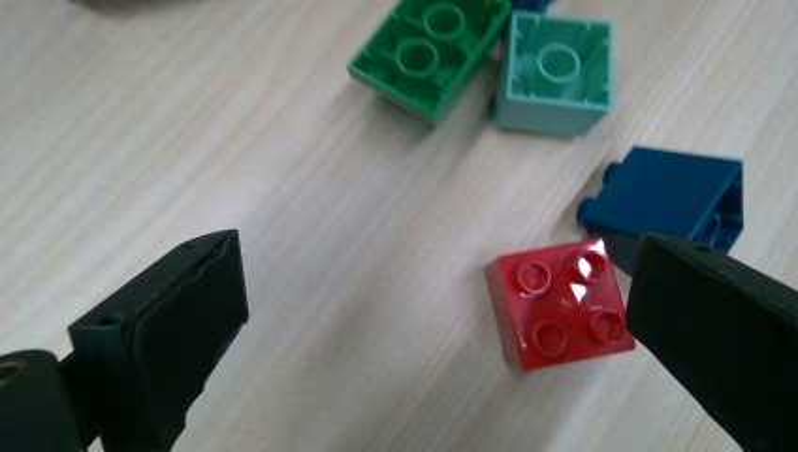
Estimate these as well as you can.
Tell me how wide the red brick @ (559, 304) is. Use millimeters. Approx. 35mm.
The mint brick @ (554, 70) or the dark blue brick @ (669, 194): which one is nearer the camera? The dark blue brick.
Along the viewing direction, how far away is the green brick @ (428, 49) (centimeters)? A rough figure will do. Approx. 13cm.
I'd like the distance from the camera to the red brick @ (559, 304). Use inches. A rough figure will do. Approx. 4in.
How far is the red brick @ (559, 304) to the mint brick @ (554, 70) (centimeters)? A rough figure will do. Approx. 8cm.
